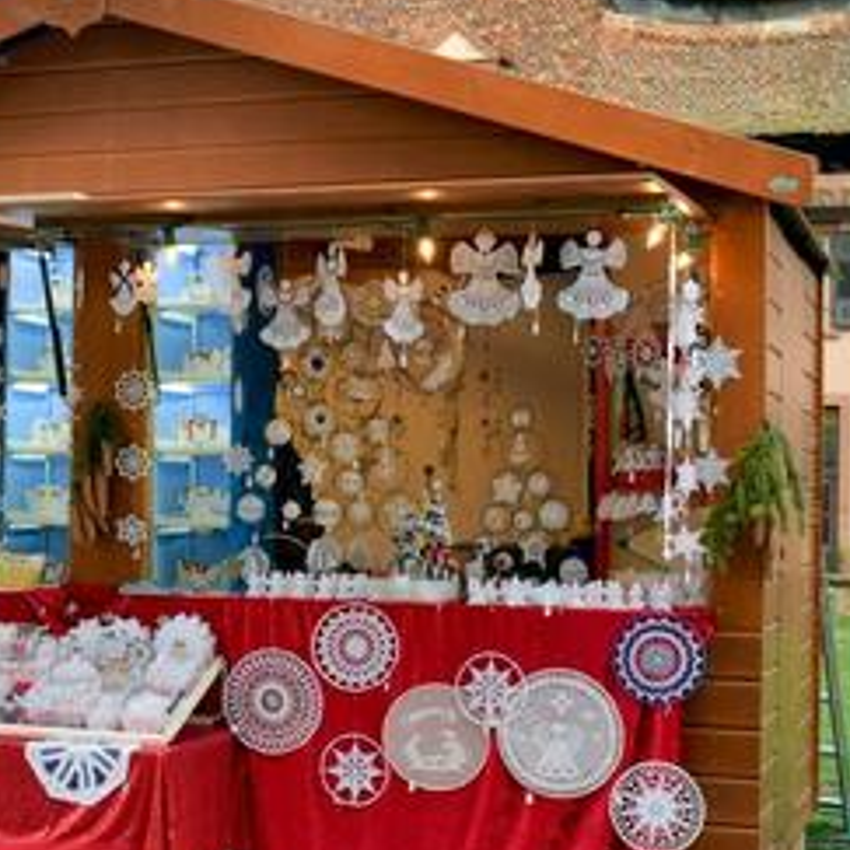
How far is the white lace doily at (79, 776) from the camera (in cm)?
559.8
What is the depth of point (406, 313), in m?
6.44
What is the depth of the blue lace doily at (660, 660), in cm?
585.9
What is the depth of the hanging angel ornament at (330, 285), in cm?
667.6
